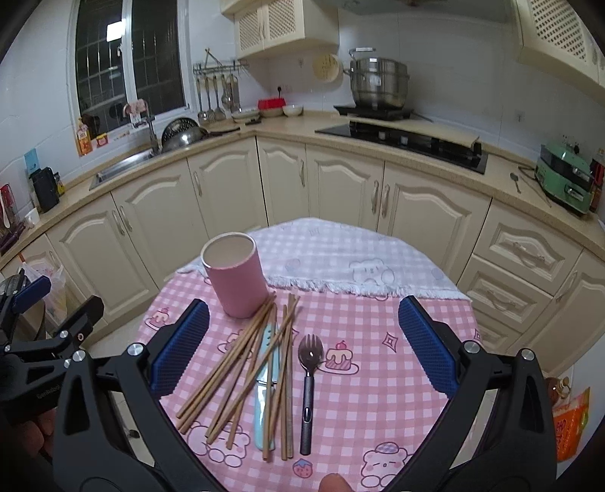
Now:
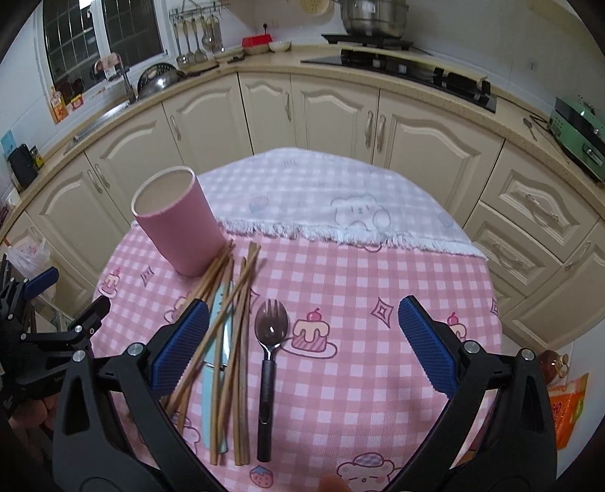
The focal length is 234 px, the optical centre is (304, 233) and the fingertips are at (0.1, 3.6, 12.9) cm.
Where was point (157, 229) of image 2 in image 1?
[221, 280]
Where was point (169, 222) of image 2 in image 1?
[232, 275]
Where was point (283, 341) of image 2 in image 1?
[319, 363]
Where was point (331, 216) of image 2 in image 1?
[350, 275]
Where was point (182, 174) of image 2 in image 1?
[242, 239]
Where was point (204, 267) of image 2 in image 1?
[253, 311]
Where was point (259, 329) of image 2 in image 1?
[302, 355]
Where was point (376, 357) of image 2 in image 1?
[387, 372]
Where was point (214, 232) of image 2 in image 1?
[263, 285]
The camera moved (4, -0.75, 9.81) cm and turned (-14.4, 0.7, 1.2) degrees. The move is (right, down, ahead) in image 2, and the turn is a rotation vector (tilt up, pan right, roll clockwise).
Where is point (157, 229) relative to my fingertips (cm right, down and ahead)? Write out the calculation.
Match in image 1: (221, 280)
Lens distortion: too large to triangulate
Estimated depth: about 19.9 cm
Right of the camera: about -14.6 cm
Down from the camera: about -0.4 cm
Offset = (right, down, depth) - fingertips = (-14.6, -0.4, 19.9) - (0.1, 3.6, 12.9) = (-14.7, -4.0, 7.0) cm
Would the fingertips close on that exact spot? no
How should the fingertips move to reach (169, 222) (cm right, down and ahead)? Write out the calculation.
Match in image 1: (232, 275)
Lens distortion: too large to triangulate
Estimated depth: about 19.9 cm
Right of the camera: about -13.1 cm
Down from the camera: about -1.0 cm
Offset = (right, down, depth) - fingertips = (-13.1, -1.0, 19.9) - (0.1, 3.6, 12.9) = (-13.2, -4.6, 7.0) cm
Would the fingertips close on that exact spot? no
